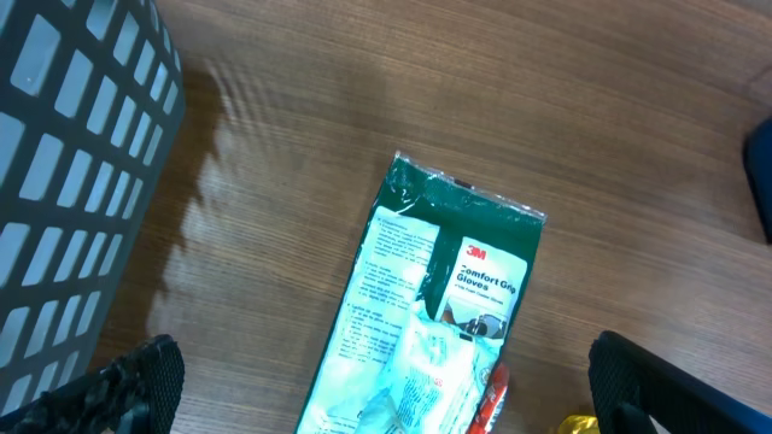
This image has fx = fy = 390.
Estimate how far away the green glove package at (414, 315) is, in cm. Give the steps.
Actual size ≈ 12.4 cm
Endpoints: (345, 292), (501, 345)
Size in the image = √((501 − 345)² + (345 − 292)²) = 165 px
Depth = focal length × actual size ÷ size in the image = 390 × 12.4 ÷ 165 = 29.3 cm
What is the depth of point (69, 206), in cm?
17.8
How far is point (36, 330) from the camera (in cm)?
18.3
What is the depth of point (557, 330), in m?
0.322
